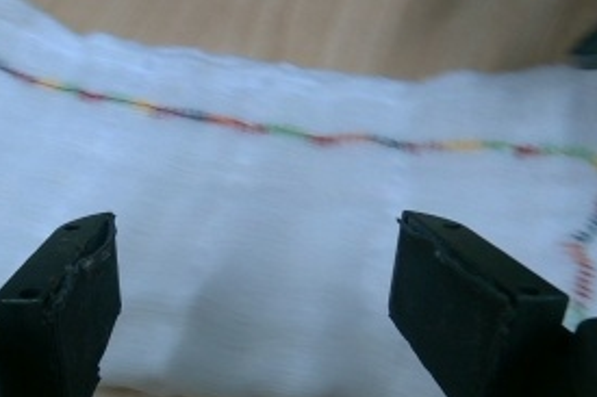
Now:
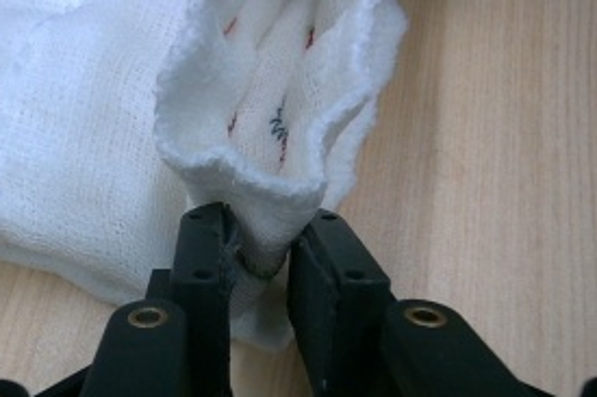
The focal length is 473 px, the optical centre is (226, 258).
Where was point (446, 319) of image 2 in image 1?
on the gripper
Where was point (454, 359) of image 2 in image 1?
on the gripper
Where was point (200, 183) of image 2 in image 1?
moved
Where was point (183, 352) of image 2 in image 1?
on the gripper
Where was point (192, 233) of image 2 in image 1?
on the gripper
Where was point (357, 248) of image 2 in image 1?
on the gripper
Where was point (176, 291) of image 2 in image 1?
on the gripper
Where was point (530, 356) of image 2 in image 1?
out of view
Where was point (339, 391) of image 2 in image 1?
on the gripper
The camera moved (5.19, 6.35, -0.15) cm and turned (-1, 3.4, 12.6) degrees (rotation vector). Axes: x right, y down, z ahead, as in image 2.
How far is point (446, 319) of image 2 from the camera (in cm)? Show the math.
Same point in image 1: it moves with the camera, so can't triangulate
Depth by eye ~ 7.3 cm
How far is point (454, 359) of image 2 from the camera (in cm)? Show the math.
Same point in image 1: it moves with the camera, so can't triangulate
Depth by eye ~ 6.5 cm
